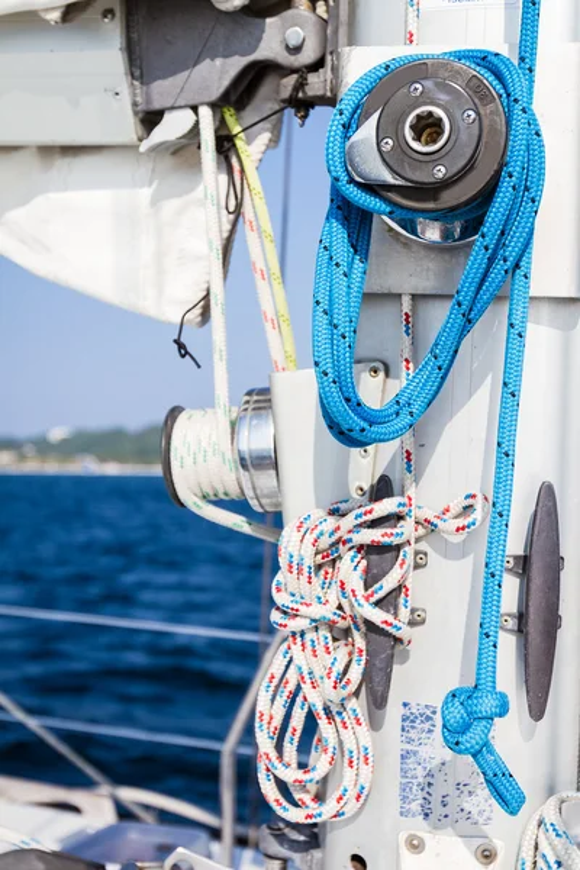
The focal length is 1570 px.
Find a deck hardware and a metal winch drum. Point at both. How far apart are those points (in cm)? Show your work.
Deck hardware: at (540, 599), depth ≈ 138.1 cm
Metal winch drum: at (431, 145), depth ≈ 127.4 cm
Offset in the image plane ≈ 39.3 cm
Depth offset = 138.1 − 127.4 = 10.7 cm
Distance = √(offset in the image plane² + depth offset²) = √(39.3² + 10.7²) = 40.7 cm
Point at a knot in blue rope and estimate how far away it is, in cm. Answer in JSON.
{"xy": [477, 741], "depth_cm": 131.3}
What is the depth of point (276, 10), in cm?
151.5
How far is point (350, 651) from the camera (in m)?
1.430
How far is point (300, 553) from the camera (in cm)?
141.3
